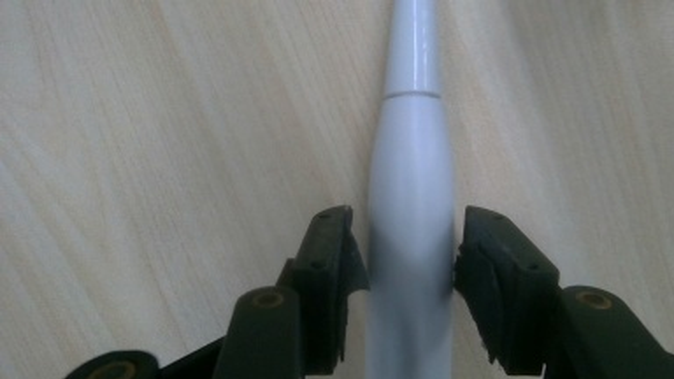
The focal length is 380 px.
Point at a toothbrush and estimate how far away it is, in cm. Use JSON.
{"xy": [411, 223], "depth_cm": 8.8}
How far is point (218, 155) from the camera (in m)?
0.120
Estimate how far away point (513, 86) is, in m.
0.118
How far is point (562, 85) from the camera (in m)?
0.119
